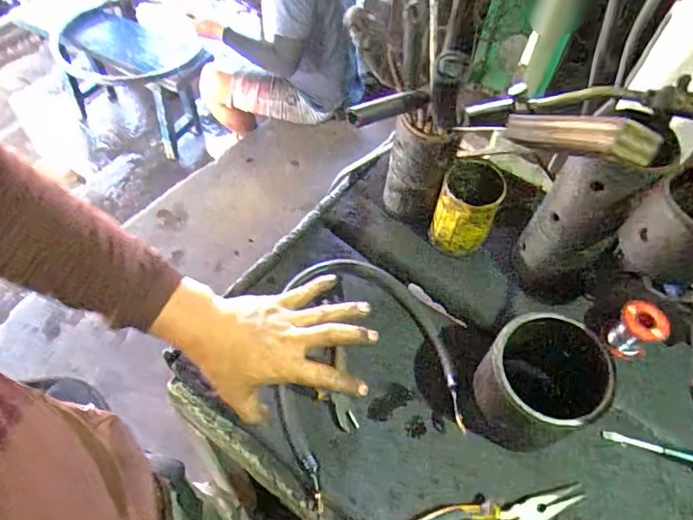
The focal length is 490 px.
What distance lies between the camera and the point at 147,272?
44.6cm

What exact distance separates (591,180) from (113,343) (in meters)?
1.30

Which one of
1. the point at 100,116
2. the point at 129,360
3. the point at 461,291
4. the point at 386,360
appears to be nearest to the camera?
the point at 386,360

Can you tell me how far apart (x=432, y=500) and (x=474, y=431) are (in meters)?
0.09

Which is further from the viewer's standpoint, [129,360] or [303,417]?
[129,360]

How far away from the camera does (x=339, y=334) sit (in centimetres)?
47.8

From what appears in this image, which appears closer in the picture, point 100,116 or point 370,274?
point 370,274

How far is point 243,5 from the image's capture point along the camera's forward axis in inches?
78.04

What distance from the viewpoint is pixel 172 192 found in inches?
62.02

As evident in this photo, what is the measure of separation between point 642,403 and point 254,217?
3.937ft

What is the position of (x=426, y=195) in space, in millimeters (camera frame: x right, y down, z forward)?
(102, -82, 631)

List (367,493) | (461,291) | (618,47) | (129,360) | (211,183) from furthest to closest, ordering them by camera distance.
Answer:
(211,183) → (129,360) → (618,47) → (461,291) → (367,493)

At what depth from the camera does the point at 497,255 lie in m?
0.65

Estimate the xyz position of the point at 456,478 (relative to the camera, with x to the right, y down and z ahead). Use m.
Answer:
(0.117, 0.233, 0.528)

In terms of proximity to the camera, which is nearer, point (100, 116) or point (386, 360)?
point (386, 360)

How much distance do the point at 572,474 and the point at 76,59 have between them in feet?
5.97

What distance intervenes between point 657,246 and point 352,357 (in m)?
0.34

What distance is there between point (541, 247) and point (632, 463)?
25.4 centimetres

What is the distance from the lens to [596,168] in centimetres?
48.0

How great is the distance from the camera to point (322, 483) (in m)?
0.52

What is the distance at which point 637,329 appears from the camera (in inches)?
22.12

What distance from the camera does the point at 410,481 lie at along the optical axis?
1.720ft

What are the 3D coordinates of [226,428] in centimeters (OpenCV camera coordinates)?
(-13.5, 19.0, 55.9)
